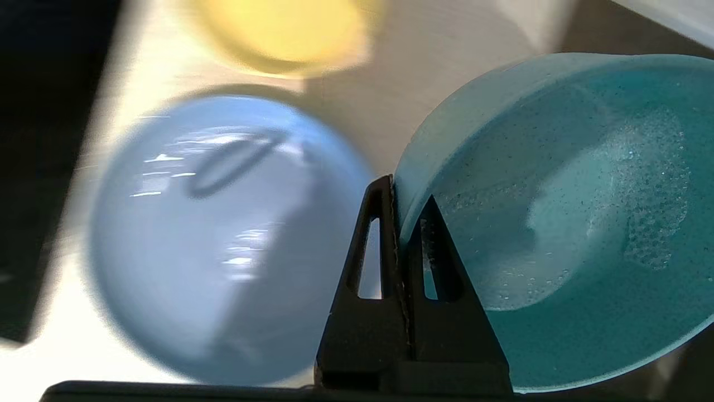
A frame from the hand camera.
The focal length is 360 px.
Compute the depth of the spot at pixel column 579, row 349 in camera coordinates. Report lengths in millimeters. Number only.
132
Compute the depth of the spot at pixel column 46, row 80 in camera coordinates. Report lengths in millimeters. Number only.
236
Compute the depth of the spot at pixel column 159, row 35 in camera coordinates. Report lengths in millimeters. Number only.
246
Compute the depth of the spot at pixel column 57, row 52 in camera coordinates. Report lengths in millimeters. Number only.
235
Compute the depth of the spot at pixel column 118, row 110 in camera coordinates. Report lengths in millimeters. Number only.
246
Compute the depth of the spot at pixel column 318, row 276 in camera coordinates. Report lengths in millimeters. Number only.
271
